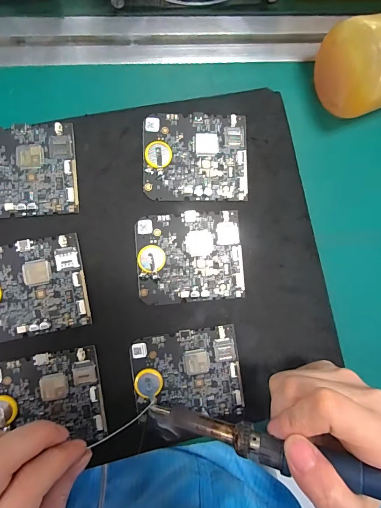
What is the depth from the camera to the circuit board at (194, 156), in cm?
24.3
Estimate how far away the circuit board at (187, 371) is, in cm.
23.4
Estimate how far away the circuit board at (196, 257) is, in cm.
23.9
